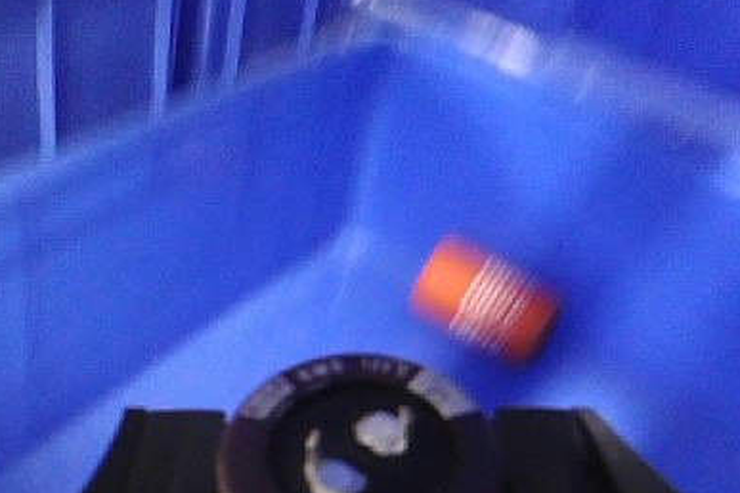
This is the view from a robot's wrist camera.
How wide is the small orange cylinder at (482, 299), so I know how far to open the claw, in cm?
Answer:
5.3 centimetres
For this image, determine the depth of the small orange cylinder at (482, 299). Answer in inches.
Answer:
21.1 inches
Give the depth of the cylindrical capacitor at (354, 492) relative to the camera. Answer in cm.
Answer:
9.4 centimetres
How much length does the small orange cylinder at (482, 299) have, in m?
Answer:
0.081 metres
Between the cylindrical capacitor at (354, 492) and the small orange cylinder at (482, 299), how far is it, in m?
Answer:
0.446 metres
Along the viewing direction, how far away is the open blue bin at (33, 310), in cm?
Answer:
39.9 centimetres
